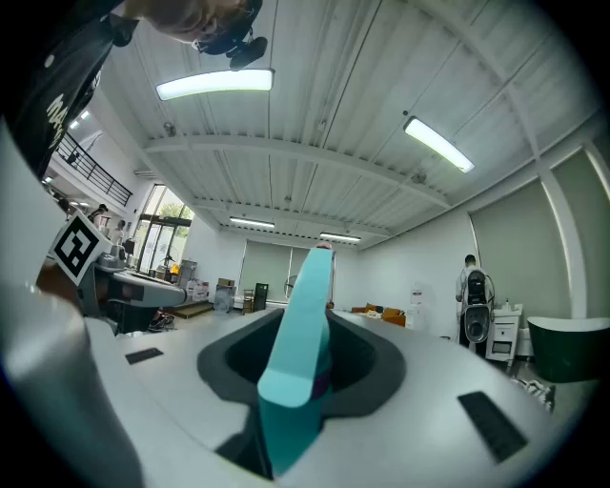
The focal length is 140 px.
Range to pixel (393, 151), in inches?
~60.4 in
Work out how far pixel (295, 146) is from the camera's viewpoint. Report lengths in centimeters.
~161.1 cm
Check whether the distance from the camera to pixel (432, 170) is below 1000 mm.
No
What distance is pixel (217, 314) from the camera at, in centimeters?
~336.0 cm
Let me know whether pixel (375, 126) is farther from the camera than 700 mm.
Yes
